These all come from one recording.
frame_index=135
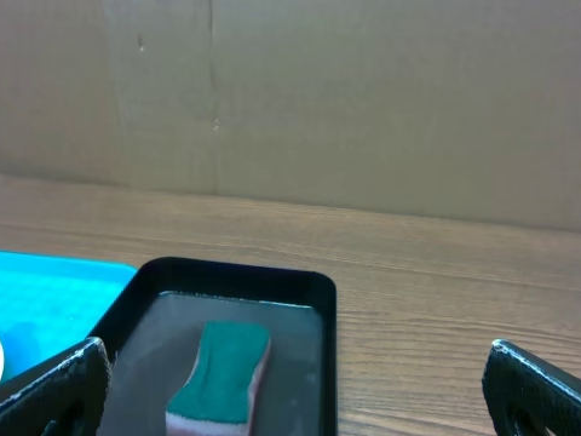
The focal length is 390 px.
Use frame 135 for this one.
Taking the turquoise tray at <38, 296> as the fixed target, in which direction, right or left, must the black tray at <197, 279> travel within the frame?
left
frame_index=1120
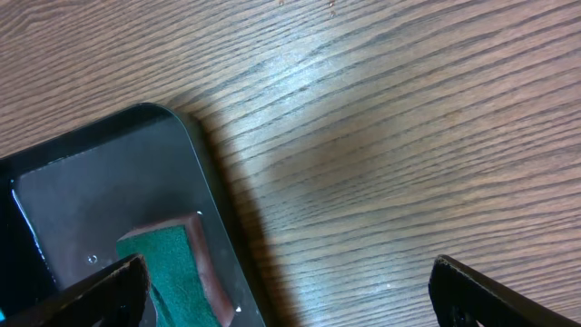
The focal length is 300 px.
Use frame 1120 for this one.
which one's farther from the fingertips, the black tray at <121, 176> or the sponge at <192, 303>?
the black tray
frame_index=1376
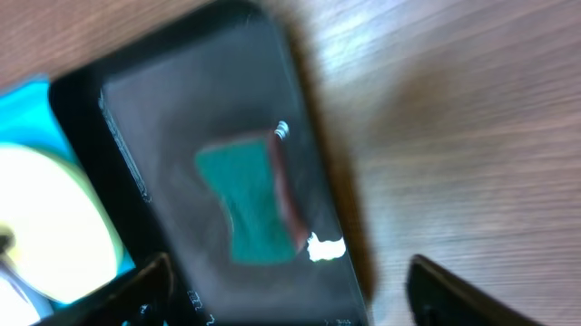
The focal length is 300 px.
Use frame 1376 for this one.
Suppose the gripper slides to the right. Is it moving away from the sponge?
yep
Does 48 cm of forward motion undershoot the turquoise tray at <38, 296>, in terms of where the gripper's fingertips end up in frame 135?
nope
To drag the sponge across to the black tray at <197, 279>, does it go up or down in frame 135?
up
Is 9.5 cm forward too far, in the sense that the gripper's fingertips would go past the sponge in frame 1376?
nope
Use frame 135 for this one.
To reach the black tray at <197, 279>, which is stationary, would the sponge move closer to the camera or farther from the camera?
farther
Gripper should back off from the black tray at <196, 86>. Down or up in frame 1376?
down
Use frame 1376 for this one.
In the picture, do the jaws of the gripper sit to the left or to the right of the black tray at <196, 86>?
right
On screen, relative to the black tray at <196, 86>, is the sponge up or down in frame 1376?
down
